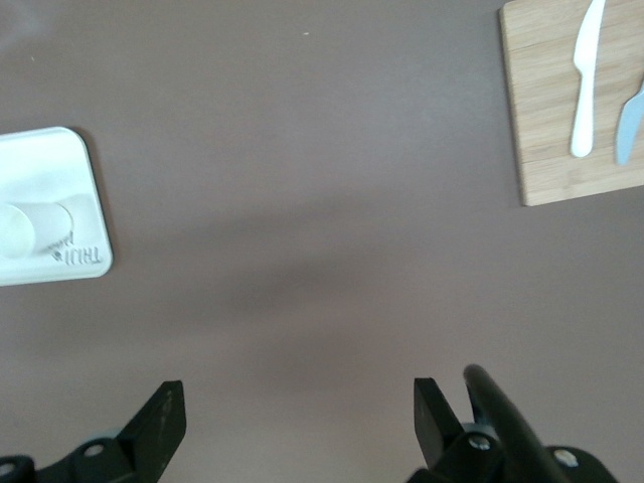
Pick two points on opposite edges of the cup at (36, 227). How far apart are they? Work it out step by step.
Actual size ≈ 6.8 cm
Endpoints: (36, 203), (36, 253)
Apparent size = 253 - 203 = 50 px
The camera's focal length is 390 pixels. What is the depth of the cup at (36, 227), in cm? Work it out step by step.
Depth = focal length × actual size / apparent size = 390 × 6.8 / 50 = 53.0 cm
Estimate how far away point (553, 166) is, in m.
0.48
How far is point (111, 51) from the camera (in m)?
0.52
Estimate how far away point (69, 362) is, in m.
0.64
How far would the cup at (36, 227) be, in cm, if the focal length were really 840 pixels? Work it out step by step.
Depth = focal length × actual size / apparent size = 840 × 6.8 / 50 = 114.2 cm
